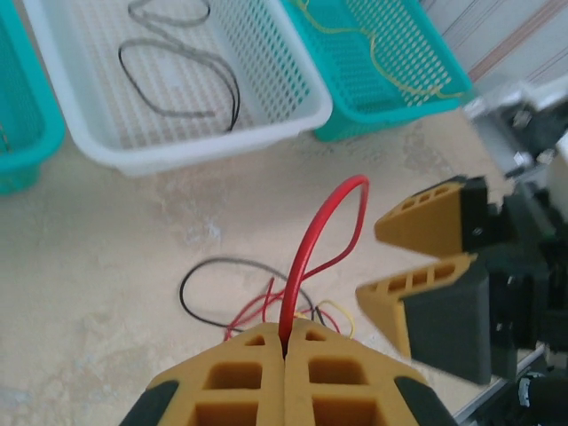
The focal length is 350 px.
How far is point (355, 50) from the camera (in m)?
0.61
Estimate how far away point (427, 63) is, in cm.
55.1
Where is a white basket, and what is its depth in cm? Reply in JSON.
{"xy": [80, 33], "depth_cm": 42.0}
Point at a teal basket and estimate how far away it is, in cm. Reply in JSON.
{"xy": [391, 73], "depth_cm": 60.1}
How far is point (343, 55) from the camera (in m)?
0.59
